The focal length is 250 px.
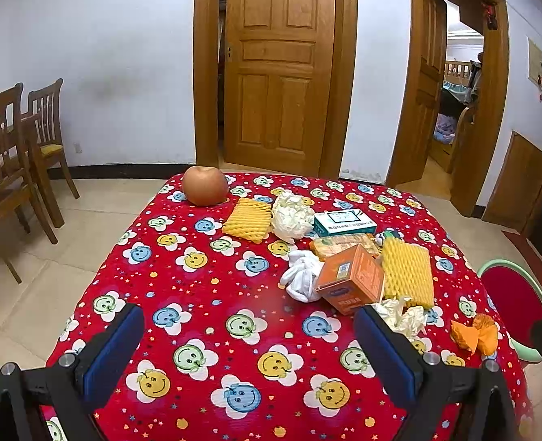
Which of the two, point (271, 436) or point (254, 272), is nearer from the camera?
point (271, 436)

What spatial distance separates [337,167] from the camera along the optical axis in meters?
1.622

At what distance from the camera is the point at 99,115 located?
145.6cm

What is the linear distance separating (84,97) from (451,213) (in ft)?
10.117

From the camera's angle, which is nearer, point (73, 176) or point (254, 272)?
point (254, 272)

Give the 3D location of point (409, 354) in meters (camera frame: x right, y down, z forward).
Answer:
(0.049, 0.045, 0.068)

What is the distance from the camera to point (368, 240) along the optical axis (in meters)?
0.324

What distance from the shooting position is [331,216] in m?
0.357

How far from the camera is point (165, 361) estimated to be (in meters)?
0.175

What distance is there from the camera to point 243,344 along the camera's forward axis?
0.203 metres

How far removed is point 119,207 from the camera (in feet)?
4.648

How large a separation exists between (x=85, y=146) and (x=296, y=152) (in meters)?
1.731

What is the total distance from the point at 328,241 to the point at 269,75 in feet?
5.433

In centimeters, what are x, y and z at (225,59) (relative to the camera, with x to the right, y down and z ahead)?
(-31.6, -121.7, 158.2)

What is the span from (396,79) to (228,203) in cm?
147.7

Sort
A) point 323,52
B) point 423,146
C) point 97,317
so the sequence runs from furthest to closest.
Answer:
1. point 423,146
2. point 323,52
3. point 97,317

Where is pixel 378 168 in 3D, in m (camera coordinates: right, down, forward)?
(0.744, -0.364, 1.597)

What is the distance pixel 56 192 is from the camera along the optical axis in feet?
5.036

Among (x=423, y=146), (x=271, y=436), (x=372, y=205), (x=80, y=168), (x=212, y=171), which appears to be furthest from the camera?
(x=423, y=146)

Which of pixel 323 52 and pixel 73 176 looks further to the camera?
pixel 73 176

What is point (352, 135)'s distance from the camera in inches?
58.54

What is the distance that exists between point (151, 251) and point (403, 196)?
50.6 cm

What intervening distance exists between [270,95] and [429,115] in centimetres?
147.2
